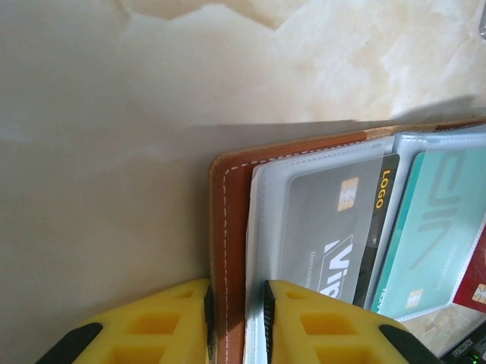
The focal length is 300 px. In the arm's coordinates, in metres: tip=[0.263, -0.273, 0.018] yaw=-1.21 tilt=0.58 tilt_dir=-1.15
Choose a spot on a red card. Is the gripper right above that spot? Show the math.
Red card: at (474, 284)
Where the gripper would land: (240, 293)
Offset right in the image ≈ 0.137 m
Offset up in the image ≈ -0.045 m (measured in the arm's xy plane; from this camera angle, the point appears above the landing spot)
Image right, in the arm's axes = (cos(yaw), sin(yaw)) = (cos(-1.21), sin(-1.21)) = (0.353, -0.936)
Image up, in the arm's axes = (-sin(yaw), cos(yaw)) = (0.936, 0.353)
Move = offset right * image right + offset up * image up = 0.137 * (0.353, -0.936) + (-0.045) * (0.936, 0.353) = (0.006, -0.144) m
Target = tip + move = (0.263, -0.273) + (0.006, -0.144) = (0.269, -0.417) m
Length of the move = sqrt(0.006^2 + (-0.144)^2) = 0.144 m
Lined up (within 0.02 m)? 0.144 >= 0.02, so no
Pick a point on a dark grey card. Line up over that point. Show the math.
Dark grey card: at (327, 221)
Where the gripper would land: (240, 293)
Offset right in the image ≈ 0.030 m
Offset up in the image ≈ 0.019 m
Image right, in the arm's axes = (cos(yaw), sin(yaw)) = (cos(-1.21), sin(-1.21)) = (0.353, -0.936)
Image up, in the arm's axes = (-sin(yaw), cos(yaw)) = (0.936, 0.353)
Move = offset right * image right + offset up * image up = 0.030 * (0.353, -0.936) + 0.019 * (0.936, 0.353) = (0.028, -0.021) m
Target = tip + move = (0.263, -0.273) + (0.028, -0.021) = (0.291, -0.294) m
Length of the move = sqrt(0.028^2 + (-0.021)^2) = 0.035 m
Lined up before moving (within 0.02 m)? 0.035 >= 0.02, so no
